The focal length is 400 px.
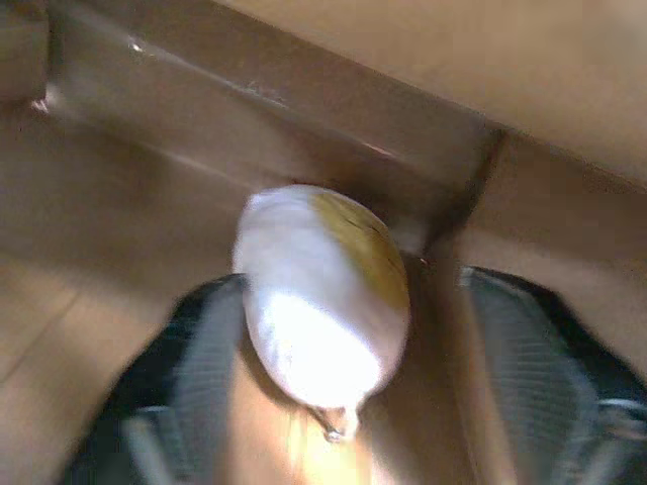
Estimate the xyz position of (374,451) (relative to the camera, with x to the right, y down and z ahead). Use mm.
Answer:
(17, 63, 118)

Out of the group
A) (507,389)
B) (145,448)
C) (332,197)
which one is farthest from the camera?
(332,197)

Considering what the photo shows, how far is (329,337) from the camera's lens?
106mm

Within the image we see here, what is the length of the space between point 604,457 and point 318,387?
0.209 feet

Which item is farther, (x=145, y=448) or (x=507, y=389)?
(x=507, y=389)

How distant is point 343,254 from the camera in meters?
0.119

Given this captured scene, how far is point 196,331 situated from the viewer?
0.074 metres

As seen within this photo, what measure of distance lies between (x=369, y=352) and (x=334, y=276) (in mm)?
23

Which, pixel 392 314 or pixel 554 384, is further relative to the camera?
pixel 392 314

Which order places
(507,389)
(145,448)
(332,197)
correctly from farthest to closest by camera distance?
(332,197)
(507,389)
(145,448)

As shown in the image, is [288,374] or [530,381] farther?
[288,374]

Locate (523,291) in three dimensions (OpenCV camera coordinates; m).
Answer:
(0.042, 0.010, 0.082)

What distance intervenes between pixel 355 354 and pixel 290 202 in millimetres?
56

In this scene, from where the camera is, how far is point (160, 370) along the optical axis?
0.066 metres

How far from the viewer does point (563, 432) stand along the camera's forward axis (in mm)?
66

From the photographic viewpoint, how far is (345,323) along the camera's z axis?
4.24 inches

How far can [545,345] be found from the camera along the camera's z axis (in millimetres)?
70

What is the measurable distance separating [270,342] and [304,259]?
25 millimetres

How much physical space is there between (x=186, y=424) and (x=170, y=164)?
0.495ft

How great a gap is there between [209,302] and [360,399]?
59 mm

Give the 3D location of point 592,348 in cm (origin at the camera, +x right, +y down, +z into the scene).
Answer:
(4.6, 1.8, 6.7)

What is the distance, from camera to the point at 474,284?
0.328ft

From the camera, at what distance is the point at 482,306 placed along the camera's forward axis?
0.097m
